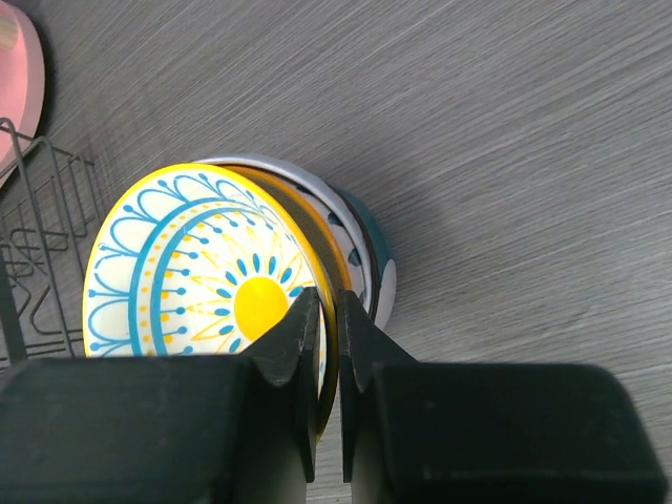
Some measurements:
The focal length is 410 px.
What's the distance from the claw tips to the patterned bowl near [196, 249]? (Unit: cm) My estimate: 7.7 centimeters.
